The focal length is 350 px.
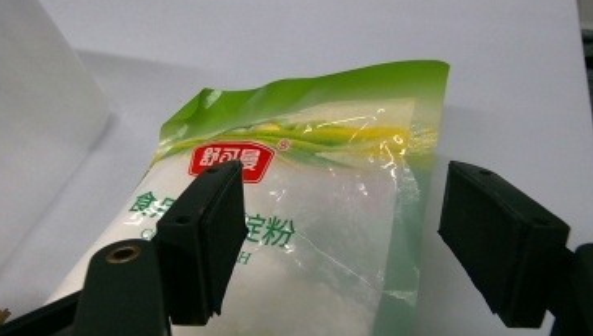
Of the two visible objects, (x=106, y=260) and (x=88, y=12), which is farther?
(x=88, y=12)

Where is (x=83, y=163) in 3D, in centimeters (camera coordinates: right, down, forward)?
(-12.5, -0.3, 21.3)

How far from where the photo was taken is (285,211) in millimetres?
132

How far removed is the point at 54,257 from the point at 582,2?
4.956 feet

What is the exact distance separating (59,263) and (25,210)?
1.33 inches

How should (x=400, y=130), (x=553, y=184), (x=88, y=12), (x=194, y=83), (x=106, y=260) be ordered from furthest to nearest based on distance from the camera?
(x=88, y=12), (x=194, y=83), (x=553, y=184), (x=400, y=130), (x=106, y=260)

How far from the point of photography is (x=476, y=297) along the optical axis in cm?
13.9

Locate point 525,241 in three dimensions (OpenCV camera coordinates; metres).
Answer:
(0.045, 0.014, 0.067)

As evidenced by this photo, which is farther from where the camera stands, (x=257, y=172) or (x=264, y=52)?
(x=264, y=52)

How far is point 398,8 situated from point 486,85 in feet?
0.29

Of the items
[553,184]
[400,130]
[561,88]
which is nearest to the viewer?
[400,130]

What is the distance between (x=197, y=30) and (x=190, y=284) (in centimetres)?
24.1

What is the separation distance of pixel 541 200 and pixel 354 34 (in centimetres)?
15.3

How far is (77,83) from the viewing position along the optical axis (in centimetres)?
19.4

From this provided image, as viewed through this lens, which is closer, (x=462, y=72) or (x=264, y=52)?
(x=462, y=72)

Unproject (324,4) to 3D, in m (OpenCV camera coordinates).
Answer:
(0.021, -0.122, 0.263)

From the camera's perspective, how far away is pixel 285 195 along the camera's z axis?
135mm

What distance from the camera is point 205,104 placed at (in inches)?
7.92

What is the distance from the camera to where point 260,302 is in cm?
10.9

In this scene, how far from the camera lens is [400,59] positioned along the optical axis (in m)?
0.22

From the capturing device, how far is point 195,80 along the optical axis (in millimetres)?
238

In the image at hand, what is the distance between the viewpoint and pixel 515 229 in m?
0.07

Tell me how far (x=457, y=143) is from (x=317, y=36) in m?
0.12
